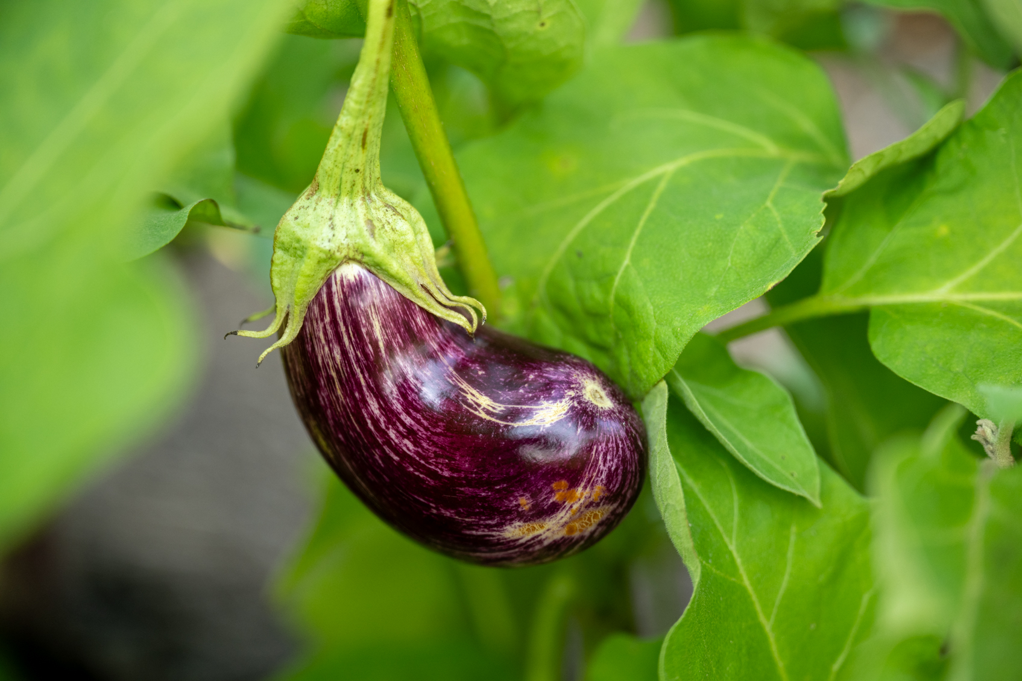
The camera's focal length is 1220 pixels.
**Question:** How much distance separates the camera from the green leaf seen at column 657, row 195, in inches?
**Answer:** 15.4 in

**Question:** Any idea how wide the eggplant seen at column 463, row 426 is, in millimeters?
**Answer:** 62 mm

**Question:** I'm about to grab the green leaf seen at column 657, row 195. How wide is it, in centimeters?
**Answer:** 9.1 cm

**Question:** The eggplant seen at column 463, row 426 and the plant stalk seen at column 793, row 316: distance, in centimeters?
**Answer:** 14.0 cm

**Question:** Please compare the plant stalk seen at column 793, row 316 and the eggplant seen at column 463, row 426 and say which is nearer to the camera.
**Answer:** The eggplant

